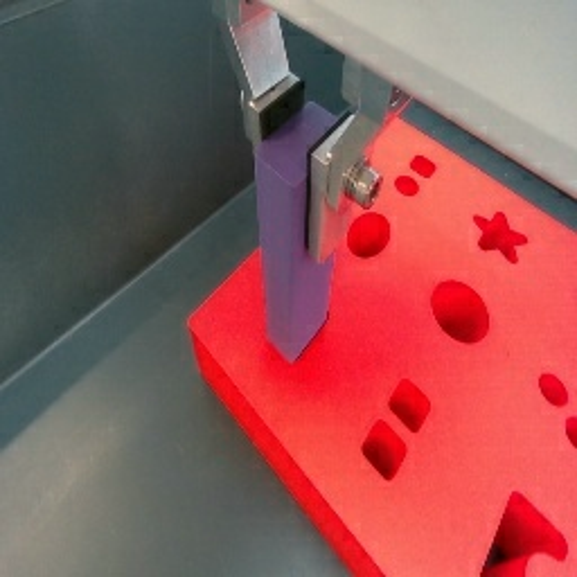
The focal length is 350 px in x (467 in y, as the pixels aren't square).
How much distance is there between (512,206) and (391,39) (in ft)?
0.793

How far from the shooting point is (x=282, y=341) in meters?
0.188

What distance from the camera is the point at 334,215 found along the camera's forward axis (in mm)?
132

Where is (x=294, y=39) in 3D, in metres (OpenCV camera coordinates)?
(0.011, -0.169, 0.317)

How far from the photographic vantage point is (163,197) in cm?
27.8

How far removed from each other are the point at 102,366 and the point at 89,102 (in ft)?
0.436

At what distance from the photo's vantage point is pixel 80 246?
0.806 feet

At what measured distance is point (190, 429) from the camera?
0.229 metres

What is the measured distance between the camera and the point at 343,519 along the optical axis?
16.2 centimetres

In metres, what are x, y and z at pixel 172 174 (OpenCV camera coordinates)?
(-0.087, -0.068, 0.278)

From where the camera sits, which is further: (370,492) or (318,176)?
(370,492)

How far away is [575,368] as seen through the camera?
0.659 feet

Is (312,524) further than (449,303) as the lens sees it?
No

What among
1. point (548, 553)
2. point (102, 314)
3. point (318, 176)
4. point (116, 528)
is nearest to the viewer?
point (318, 176)

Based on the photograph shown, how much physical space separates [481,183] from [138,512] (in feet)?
0.969

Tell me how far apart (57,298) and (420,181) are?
0.900ft

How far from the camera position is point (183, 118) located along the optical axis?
270 millimetres

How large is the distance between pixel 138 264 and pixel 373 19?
249 millimetres

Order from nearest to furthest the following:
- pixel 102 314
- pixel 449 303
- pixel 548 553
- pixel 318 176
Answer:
pixel 318 176 → pixel 548 553 → pixel 449 303 → pixel 102 314

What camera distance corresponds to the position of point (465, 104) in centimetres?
6.6

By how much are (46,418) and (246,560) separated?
0.148 meters

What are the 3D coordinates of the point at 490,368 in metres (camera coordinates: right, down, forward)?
(0.119, 0.034, 0.199)

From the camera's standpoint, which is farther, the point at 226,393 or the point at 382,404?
the point at 226,393
